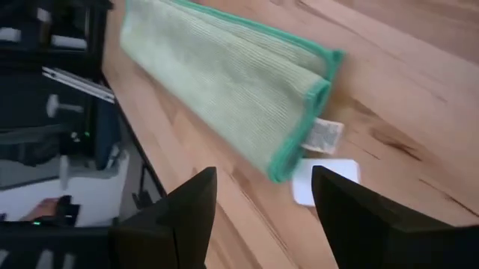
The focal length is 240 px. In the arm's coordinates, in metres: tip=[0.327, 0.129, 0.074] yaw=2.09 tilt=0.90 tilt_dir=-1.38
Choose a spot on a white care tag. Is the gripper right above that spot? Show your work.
White care tag: at (322, 137)
Spot straight below the gripper: (353, 154)
Gap right in the picture ≈ -0.023 m
Gap up in the picture ≈ 0.011 m
Picture right, in the arm's axes = (cos(yaw), sin(yaw)) = (cos(2.09), sin(2.09)) = (-0.496, 0.868)
Picture up, in the arm's axes = (-sin(yaw), cos(yaw)) = (-0.868, -0.496)
Move = gap right × picture right + gap up × picture up = -0.023 × (-0.496, 0.868) + 0.011 × (-0.868, -0.496) = (0.002, -0.025) m
Target = tip + move = (0.327, 0.129) + (0.002, -0.025) = (0.329, 0.104) m
Distance to move = √(0.002² + (-0.025)²) = 0.025 m
Lined up (within 0.02 m)? 0.025 ≥ 0.02, so no
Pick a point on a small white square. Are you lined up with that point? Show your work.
Small white square: at (303, 184)
Spot straight below the gripper: (353, 154)
Gap right in the picture ≈ -0.038 m
Gap up in the picture ≈ -0.028 m
Picture right, in the arm's axes = (cos(yaw), sin(yaw)) = (cos(2.09), sin(2.09)) = (-0.496, 0.868)
Picture up, in the arm's axes = (-sin(yaw), cos(yaw)) = (-0.868, -0.496)
Move = gap right × picture right + gap up × picture up = -0.038 × (-0.496, 0.868) + (-0.028) × (-0.868, -0.496) = (0.043, -0.019) m
Target = tip + move = (0.327, 0.129) + (0.043, -0.019) = (0.370, 0.110) m
Distance to move = √(0.043² + (-0.019)²) = 0.047 m
Lined up (within 0.02 m)? 0.047 ≥ 0.02, so no
